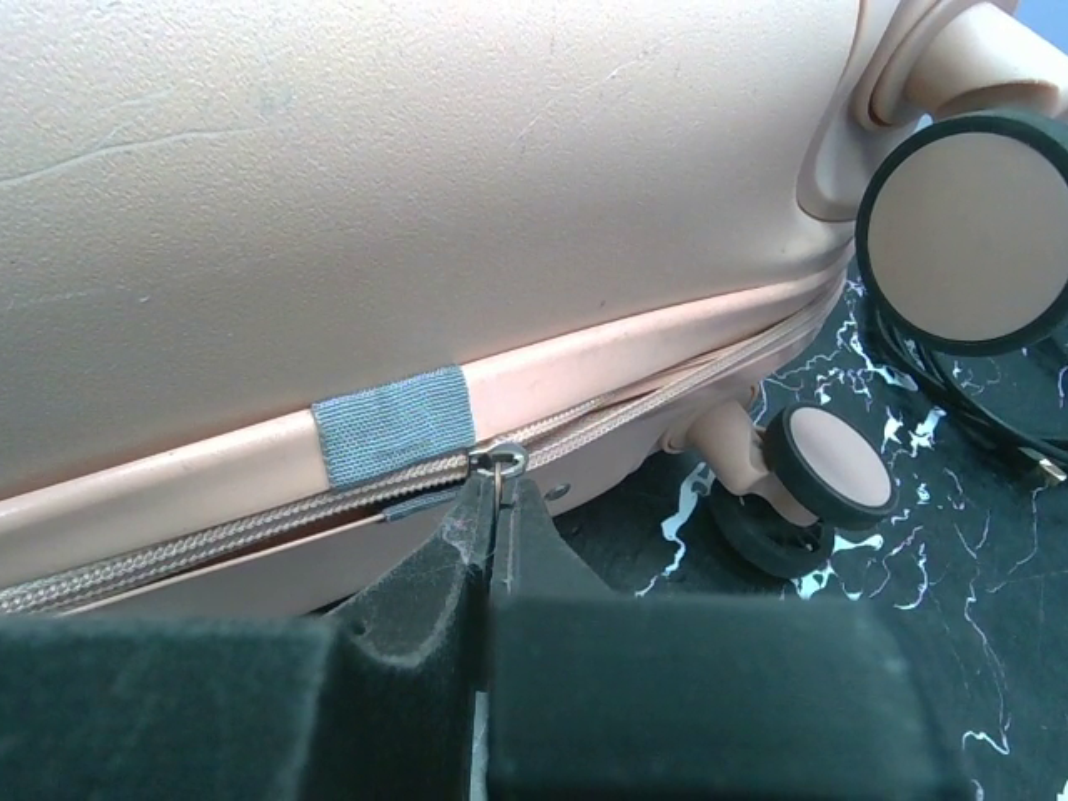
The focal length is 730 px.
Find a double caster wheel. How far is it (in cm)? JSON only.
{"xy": [825, 493], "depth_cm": 25.5}
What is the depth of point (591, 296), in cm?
16.4
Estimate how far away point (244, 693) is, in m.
0.03
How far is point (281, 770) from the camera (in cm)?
3.3
